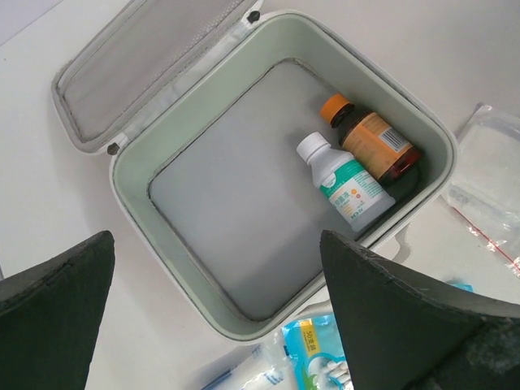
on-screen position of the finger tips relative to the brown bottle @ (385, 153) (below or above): Below.
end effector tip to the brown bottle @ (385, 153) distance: 22.6 centimeters.
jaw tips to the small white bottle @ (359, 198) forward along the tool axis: 11.4 centimeters.
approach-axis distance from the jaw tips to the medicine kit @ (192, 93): 21.5 centimeters.
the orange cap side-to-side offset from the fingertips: Right: 11.1 centimeters.
